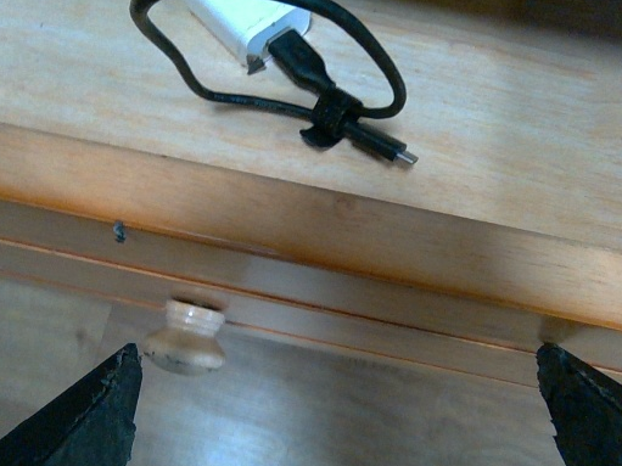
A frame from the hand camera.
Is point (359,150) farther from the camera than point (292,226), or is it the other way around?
point (359,150)

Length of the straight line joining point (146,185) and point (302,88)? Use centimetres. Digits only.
14.5

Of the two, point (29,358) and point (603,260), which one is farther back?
point (29,358)

